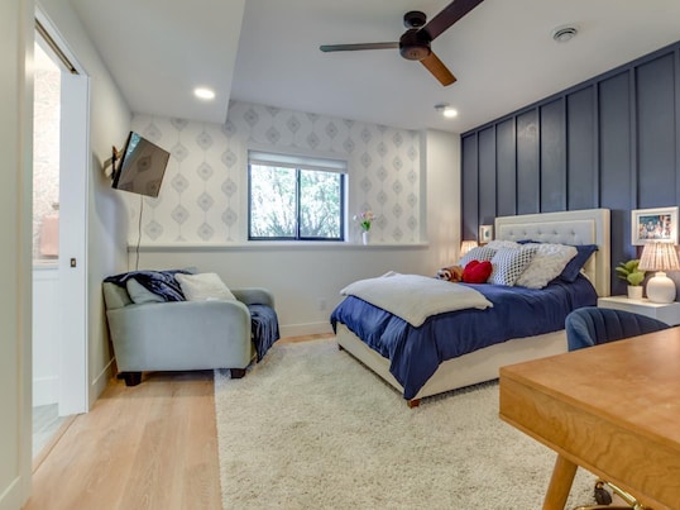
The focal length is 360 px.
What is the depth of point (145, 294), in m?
2.65
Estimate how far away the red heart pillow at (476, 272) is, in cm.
344.4
